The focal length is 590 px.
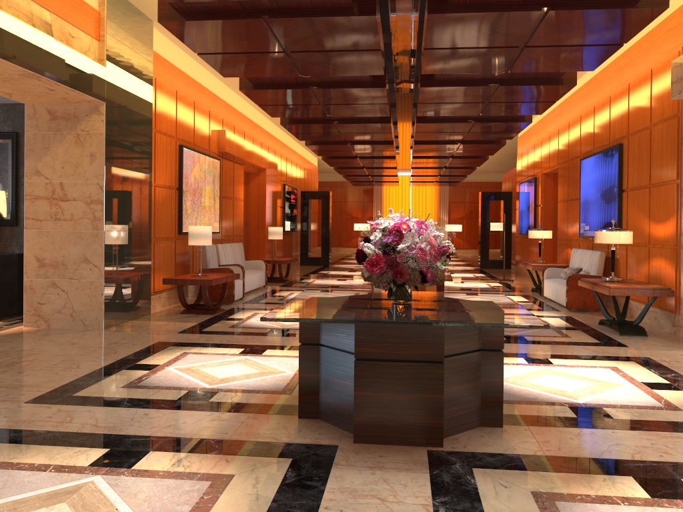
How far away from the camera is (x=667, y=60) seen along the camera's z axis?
24.3 feet

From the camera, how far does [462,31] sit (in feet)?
19.8

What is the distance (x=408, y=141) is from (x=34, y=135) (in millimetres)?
13770

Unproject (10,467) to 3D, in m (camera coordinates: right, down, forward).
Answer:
(-1.71, 1.22, 3.05)

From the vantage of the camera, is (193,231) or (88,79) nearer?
(88,79)

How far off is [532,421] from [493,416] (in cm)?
33

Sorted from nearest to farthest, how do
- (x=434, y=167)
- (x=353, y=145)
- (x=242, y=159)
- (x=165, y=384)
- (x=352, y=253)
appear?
(x=165, y=384)
(x=242, y=159)
(x=353, y=145)
(x=434, y=167)
(x=352, y=253)

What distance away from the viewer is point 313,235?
23628 mm

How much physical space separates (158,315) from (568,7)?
20.9 ft

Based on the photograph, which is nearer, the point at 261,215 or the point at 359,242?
the point at 261,215

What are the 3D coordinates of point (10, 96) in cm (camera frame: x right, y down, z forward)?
(-381, -157, 680)

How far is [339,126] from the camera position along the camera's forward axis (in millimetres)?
11719

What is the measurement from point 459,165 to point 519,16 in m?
13.3

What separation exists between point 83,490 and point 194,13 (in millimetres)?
4525

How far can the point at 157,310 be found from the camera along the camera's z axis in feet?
29.0

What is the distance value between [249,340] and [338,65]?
3.51 meters

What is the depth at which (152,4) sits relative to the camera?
25.5ft

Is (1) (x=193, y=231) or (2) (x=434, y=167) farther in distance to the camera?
(2) (x=434, y=167)

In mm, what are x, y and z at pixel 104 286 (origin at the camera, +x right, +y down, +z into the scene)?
(-2859, 651, 7127)

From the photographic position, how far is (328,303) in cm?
399

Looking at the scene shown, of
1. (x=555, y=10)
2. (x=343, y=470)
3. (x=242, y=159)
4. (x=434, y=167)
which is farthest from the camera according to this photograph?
(x=434, y=167)

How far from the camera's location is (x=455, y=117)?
11.2 meters

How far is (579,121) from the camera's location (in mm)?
11182
